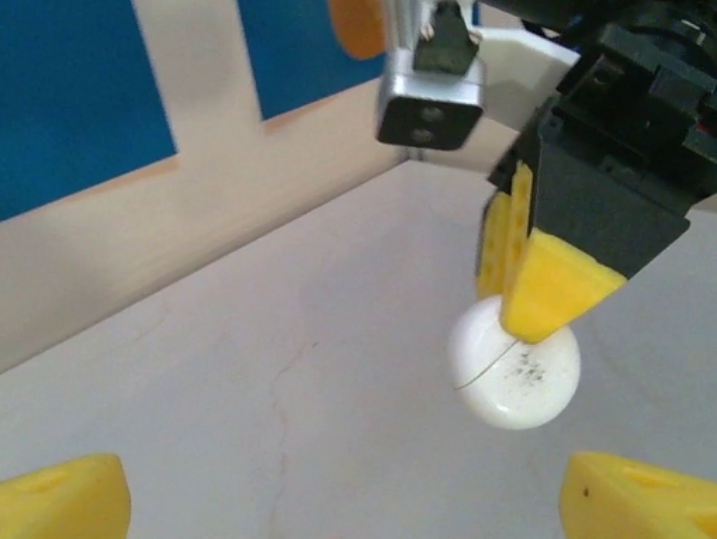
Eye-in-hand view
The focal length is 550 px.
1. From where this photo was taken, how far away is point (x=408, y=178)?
814 mm
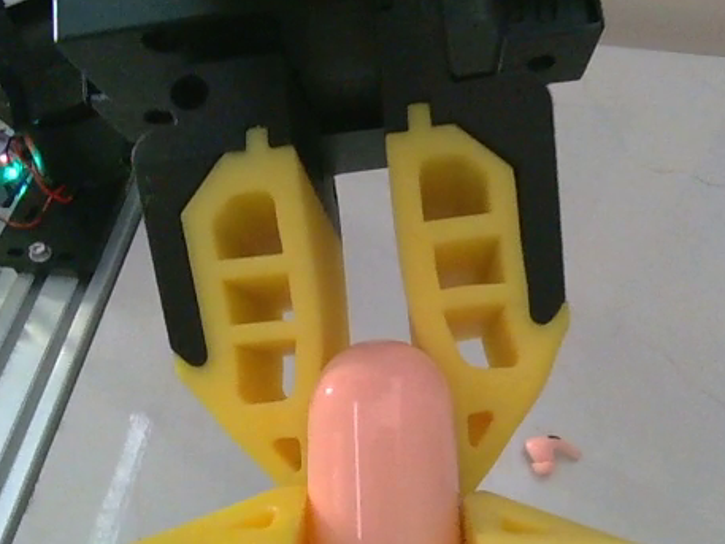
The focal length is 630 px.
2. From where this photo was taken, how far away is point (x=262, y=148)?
99 mm
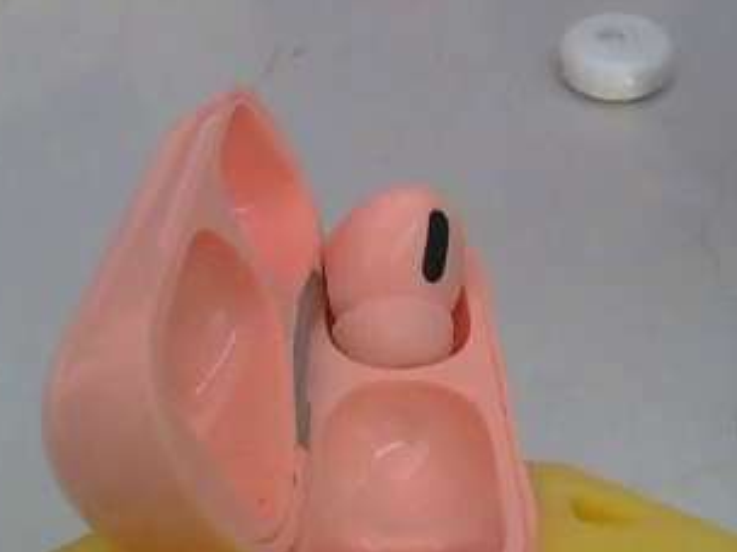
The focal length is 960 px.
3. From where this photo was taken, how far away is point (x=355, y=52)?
448 mm
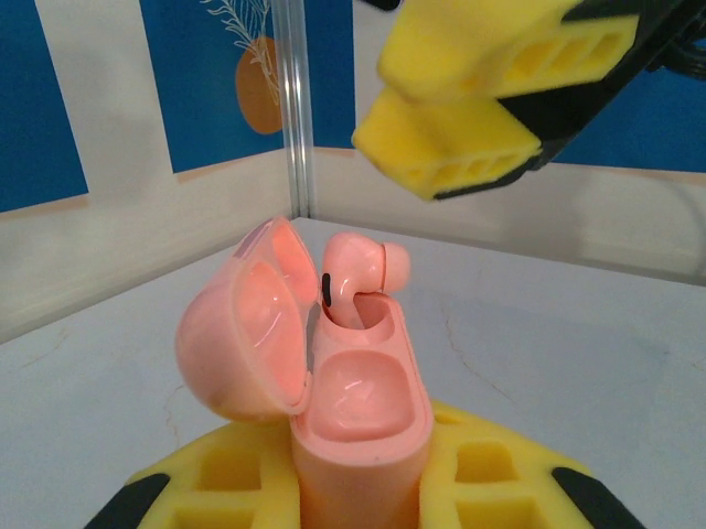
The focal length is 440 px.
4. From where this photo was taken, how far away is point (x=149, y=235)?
619 mm
